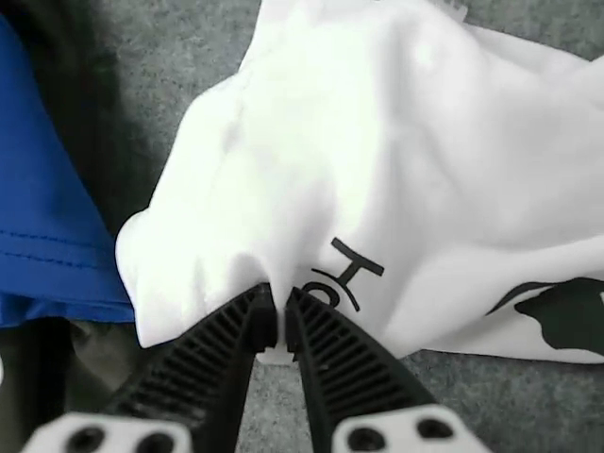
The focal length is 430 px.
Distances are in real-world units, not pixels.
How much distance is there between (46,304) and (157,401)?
7.4cm

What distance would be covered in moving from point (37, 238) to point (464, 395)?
142mm

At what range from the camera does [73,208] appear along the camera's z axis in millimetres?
130

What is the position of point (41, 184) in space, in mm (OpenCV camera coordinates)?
(-72, -11, 124)

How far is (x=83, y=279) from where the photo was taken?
0.128 meters

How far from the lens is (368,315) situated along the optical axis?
0.122 metres

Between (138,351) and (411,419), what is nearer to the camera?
(411,419)

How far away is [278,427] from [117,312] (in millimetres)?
70

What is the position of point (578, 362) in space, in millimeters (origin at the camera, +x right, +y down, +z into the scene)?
(92, 45, 137)

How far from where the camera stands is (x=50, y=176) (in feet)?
0.414

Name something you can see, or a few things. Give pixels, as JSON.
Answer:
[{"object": "white shirt", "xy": [377, 142]}]

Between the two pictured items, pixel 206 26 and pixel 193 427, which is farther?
pixel 206 26

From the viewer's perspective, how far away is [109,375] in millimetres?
146

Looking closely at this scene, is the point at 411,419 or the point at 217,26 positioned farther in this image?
the point at 217,26

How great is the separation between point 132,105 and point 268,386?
0.119 metres

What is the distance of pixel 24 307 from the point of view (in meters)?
0.134

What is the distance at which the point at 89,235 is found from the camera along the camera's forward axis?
0.131 meters

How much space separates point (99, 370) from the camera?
5.78 inches
